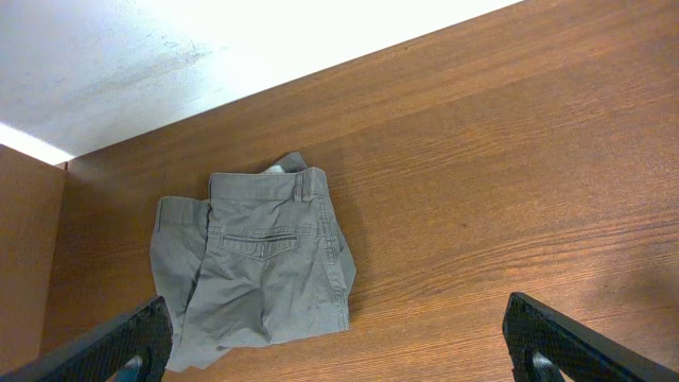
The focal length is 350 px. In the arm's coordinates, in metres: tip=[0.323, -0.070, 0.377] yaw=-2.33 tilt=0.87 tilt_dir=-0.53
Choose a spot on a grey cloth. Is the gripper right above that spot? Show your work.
Grey cloth: pixel (253, 261)
Where the gripper would land: (417, 328)
Offset right in the picture ≈ -0.218 m
Offset up in the picture ≈ 0.088 m
Picture right, in the arm's axes = (cos(yaw), sin(yaw)) = (cos(-2.33), sin(-2.33)) = (-0.688, -0.725)
Picture up, in the arm's axes = (-sin(yaw), cos(yaw)) = (0.725, -0.688)
Move = offset right × picture right + offset up × picture up = -0.218 × (-0.688, -0.725) + 0.088 × (0.725, -0.688) = (0.214, 0.098) m
New position = tip + move = (0.323, -0.070) + (0.214, 0.098) = (0.537, 0.028) m
Length of the move = √(0.214² + 0.098²) = 0.235 m
Lined up (within 0.02 m)? 0.235 ≥ 0.02, so no
